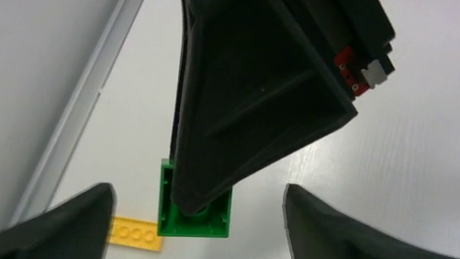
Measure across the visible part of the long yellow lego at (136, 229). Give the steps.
Actual span ~ 3.1 cm
Opposite edges: (133, 247), (138, 220)
Span in pixels = sqrt((138 - 133)**2 + (247 - 220)**2) = 27 px
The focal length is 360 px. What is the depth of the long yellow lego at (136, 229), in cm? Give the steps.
Depth = focal length * actual span / span in pixels = 360 * 3.1 / 27 = 41.3 cm
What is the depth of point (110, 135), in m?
0.479
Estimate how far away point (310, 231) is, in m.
0.111
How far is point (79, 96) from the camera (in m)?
0.528
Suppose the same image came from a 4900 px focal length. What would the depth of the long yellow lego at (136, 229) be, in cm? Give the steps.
Depth = focal length * actual span / span in pixels = 4900 * 3.1 / 27 = 562.6 cm
